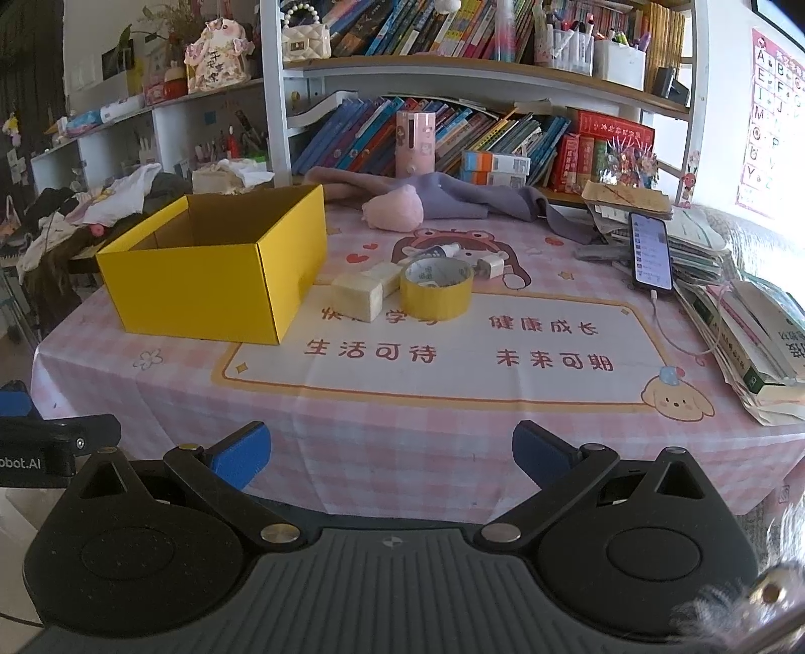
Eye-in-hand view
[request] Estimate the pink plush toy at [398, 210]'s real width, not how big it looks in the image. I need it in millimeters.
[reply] Around 100 mm.
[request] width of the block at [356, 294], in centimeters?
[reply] Around 6.0 cm.
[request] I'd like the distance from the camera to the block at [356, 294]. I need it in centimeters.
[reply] Around 40.9 cm.
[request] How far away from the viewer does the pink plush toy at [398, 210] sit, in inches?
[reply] Around 23.7 in.
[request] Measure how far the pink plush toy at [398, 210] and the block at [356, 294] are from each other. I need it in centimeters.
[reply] Around 25.9 cm.
